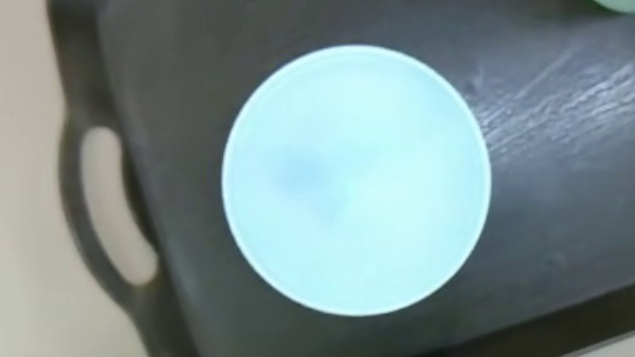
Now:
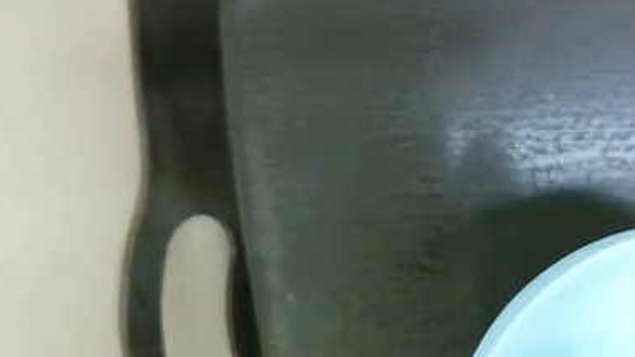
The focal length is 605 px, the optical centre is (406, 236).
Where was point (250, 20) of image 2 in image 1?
[112, 15]
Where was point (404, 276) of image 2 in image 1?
[221, 137]
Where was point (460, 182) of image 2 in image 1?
[241, 74]
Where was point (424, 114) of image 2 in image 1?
[213, 41]
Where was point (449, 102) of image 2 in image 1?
[225, 31]
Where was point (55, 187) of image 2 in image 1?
[19, 133]
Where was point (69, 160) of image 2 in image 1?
[25, 116]
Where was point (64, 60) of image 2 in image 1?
[16, 61]
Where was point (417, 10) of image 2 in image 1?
out of view
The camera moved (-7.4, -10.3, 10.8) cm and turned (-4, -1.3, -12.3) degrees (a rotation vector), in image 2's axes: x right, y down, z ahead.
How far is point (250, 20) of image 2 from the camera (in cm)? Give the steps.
In image 1: (112, 15)
Lens distortion: too large to triangulate
Estimated depth: about 16.9 cm
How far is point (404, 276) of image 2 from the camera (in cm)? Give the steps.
In image 1: (221, 137)
Lens distortion: too large to triangulate
Estimated depth: about 19.2 cm
